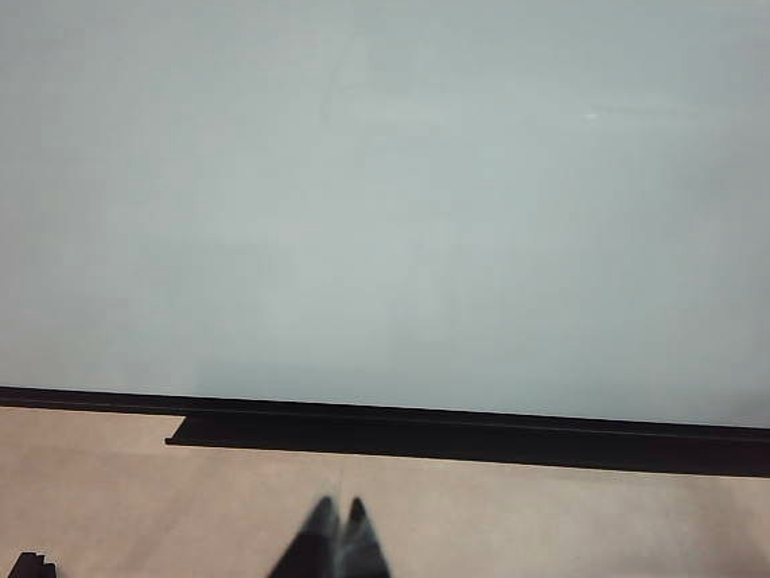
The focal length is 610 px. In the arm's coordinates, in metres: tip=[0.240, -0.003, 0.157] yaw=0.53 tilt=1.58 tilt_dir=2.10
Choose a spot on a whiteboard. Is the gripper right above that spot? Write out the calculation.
Whiteboard: pixel (388, 170)
Going straight down, the gripper lands: below the picture
Error right in the picture ≈ -0.002 m
Error up in the picture ≈ 0.439 m
Picture right, in the arm's axes = (cos(yaw), sin(yaw)) = (cos(0.53), sin(0.53)) = (0.863, 0.506)
Picture up, in the arm's axes = (-sin(yaw), cos(yaw)) = (-0.506, 0.863)
Move = error right * picture right + error up * picture up = -0.002 * (0.863, 0.506) + 0.439 * (-0.506, 0.863) = (-0.224, 0.378) m
Goal = tip + move = (0.240, -0.003) + (-0.224, 0.378) = (0.016, 0.375) m
Length of the move = sqrt((-0.224)^2 + 0.378^2) = 0.439 m
Lined up (within 0.02 m)? 0.439 >= 0.02, so no
